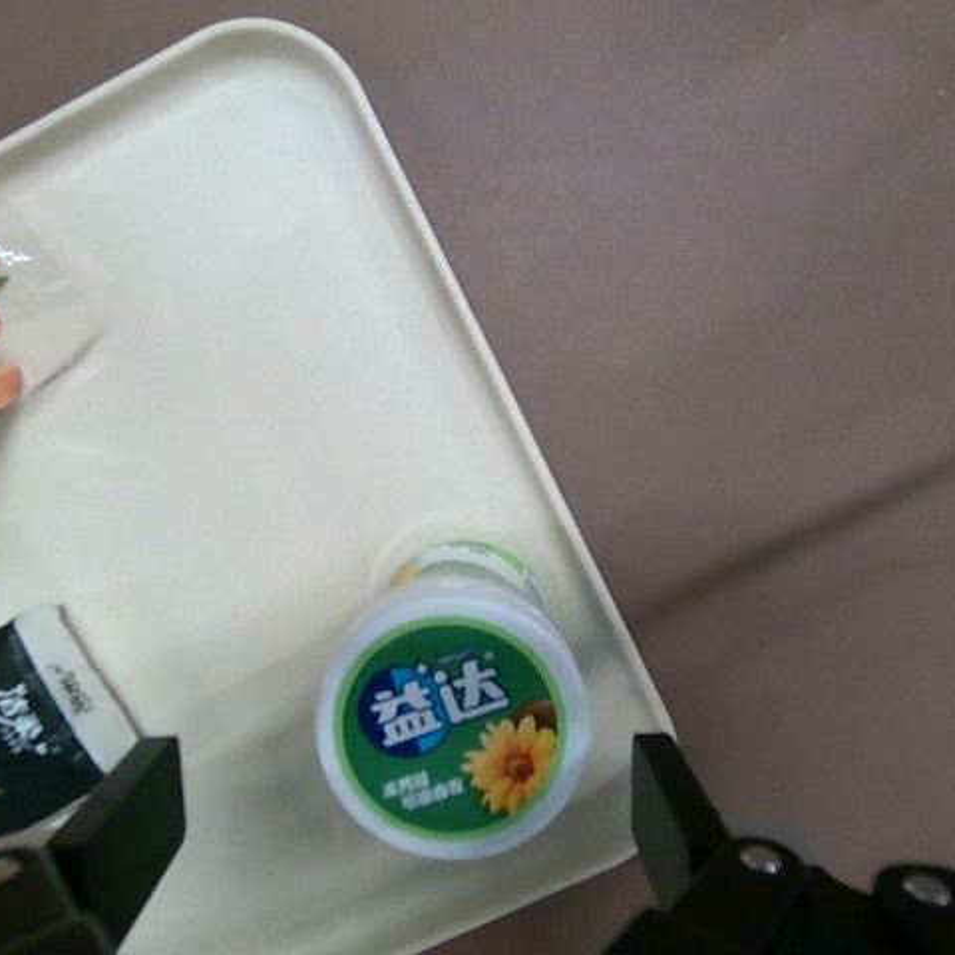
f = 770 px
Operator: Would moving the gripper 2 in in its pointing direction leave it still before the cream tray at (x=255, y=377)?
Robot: Yes.
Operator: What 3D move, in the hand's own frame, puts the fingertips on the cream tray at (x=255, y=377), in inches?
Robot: Move 2.1 in left, 2.9 in up and 3.3 in forward.
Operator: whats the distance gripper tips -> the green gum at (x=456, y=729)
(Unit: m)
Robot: It measures 0.011 m.
